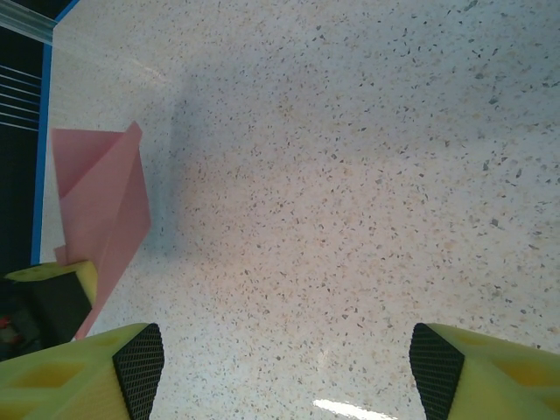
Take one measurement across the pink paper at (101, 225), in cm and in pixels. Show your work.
Actual size ≈ 15.0 cm
Opposite edges: (93, 131), (108, 298)
Apparent size = √((108 − 93)² + (298 − 131)²) = 168 px
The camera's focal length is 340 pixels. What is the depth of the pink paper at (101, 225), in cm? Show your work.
Depth = focal length × actual size / apparent size = 340 × 15.0 / 168 = 30.4 cm
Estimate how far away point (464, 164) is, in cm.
19.6
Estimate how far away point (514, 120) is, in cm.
18.2
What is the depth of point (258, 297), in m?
0.286
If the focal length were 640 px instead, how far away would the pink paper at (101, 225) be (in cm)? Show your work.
Depth = focal length × actual size / apparent size = 640 × 15.0 / 168 = 57.1 cm
